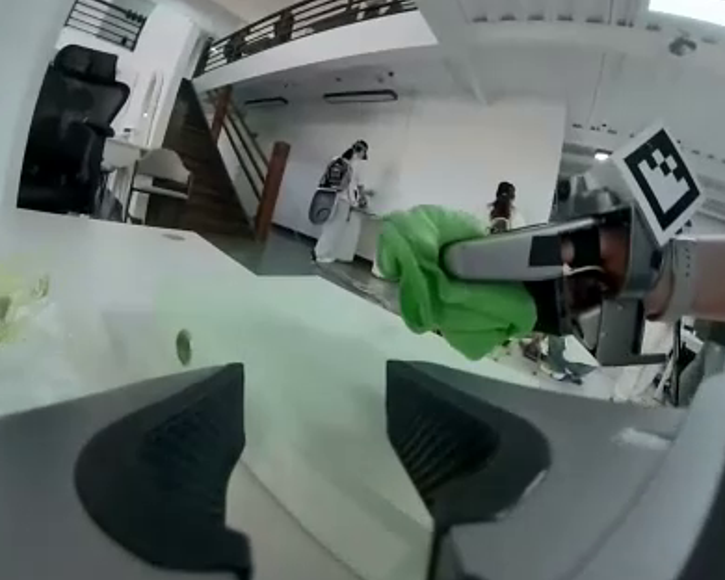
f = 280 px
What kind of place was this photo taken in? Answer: It was taken indoors, in a bright room with white walls and a staircase.
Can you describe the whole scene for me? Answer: A gripper's dark jaws point over a white tabletop, and another gripper on the right holds a crumpled green cloth. Behind the table, two people are in a white-walled room, with a staircase and a black chair on the left.
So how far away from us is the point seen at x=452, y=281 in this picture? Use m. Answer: 0.20 m
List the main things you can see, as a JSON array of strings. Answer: ["gripper jaws", "white table", "green cloth", "second gripper", "black and white square marker", "people", "staircase", "black chair", "railing"]
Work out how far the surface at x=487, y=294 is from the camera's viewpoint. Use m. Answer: 0.19 m
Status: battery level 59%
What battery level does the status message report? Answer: The status message reports a battery level of 59%.
